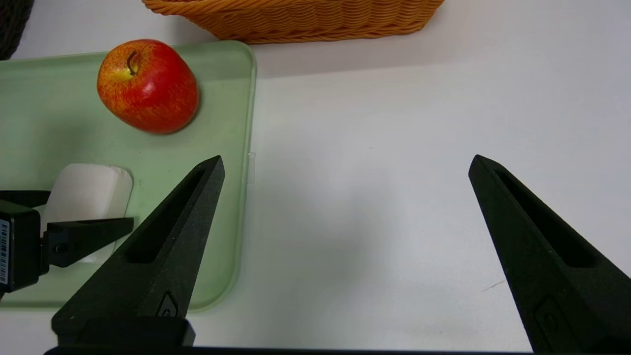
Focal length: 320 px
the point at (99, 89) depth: 26.5 centimetres
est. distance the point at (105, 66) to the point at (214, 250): 18.2 centimetres
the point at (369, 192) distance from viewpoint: 27.3 centimetres
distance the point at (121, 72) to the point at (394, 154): 24.4 centimetres
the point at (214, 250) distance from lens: 27.1 centimetres
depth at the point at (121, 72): 26.9 centimetres
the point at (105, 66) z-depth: 26.9 centimetres
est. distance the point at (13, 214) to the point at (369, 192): 24.1 centimetres
